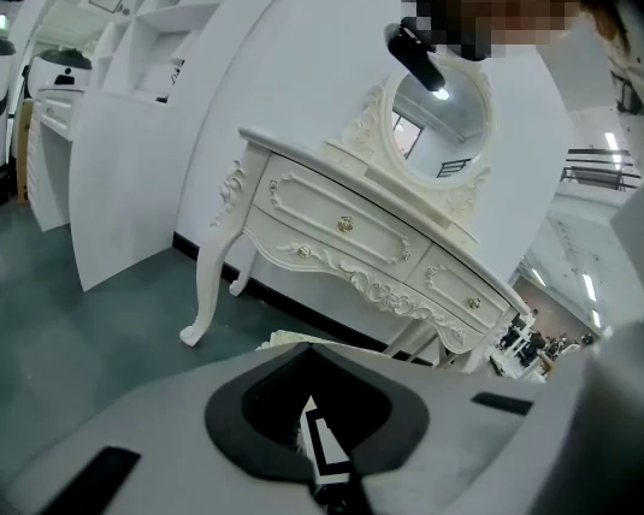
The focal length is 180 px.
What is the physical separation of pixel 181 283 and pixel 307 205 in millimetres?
845

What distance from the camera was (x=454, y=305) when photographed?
422mm

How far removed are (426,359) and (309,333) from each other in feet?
2.77

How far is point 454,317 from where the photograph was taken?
433mm

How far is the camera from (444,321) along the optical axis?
0.44 meters

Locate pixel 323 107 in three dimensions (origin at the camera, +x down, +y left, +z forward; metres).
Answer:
(-0.610, -0.013, 0.619)

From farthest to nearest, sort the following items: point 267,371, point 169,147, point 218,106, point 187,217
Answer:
point 187,217
point 218,106
point 169,147
point 267,371

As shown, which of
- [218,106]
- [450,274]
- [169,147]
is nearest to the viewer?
[450,274]

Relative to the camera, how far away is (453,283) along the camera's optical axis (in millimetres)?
407

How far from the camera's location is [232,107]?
634mm

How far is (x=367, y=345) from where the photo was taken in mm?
1047

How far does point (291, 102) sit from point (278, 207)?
0.61m

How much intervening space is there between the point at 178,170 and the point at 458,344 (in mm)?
1332

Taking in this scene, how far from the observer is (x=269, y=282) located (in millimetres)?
953

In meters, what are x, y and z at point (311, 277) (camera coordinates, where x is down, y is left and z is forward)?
(0.102, 0.055, 0.923)

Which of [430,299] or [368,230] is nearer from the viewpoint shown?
[368,230]

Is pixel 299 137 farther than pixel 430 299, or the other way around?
pixel 299 137

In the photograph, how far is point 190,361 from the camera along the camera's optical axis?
53.3 centimetres

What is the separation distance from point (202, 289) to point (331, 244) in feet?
1.29

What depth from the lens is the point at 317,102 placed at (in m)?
0.61

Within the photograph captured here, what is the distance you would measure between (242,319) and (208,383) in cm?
87.3

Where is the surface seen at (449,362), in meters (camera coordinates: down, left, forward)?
(0.431, -0.530, 0.613)

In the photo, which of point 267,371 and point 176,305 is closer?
point 267,371
